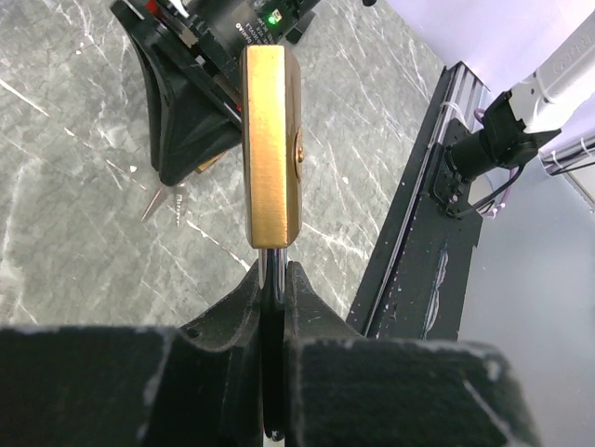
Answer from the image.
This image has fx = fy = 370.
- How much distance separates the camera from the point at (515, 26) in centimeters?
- 66.0 cm
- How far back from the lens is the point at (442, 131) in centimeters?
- 60.3 cm
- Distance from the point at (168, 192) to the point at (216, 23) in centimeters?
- 15.8 cm
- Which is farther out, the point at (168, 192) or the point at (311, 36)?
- the point at (311, 36)
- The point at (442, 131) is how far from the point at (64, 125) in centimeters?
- 53.7 cm
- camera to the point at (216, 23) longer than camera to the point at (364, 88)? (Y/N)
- N
